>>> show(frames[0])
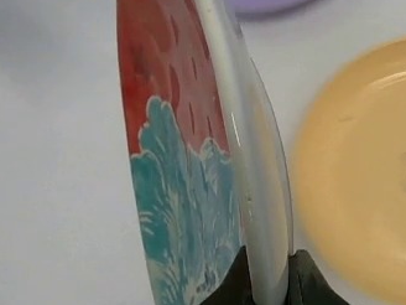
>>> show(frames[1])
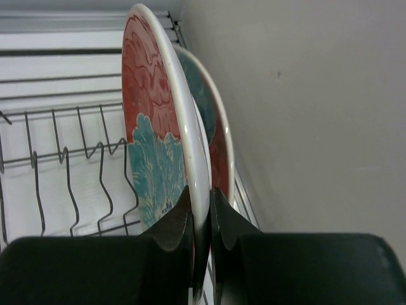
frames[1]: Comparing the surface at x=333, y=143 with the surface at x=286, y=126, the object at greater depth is the surface at x=286, y=126.
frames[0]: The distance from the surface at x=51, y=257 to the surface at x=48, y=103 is 14.2 cm.
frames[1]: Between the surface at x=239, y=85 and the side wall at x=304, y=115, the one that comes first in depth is the side wall at x=304, y=115.
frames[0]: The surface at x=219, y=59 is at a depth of 10.4 cm.
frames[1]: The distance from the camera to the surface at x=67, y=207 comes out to 31.5 cm.
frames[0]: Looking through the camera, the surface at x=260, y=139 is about 10.1 cm away.
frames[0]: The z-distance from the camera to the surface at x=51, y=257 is 42.3 cm.
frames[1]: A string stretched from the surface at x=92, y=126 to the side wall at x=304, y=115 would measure 28.6 cm.
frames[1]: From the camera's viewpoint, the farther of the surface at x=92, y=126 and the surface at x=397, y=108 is the surface at x=92, y=126.
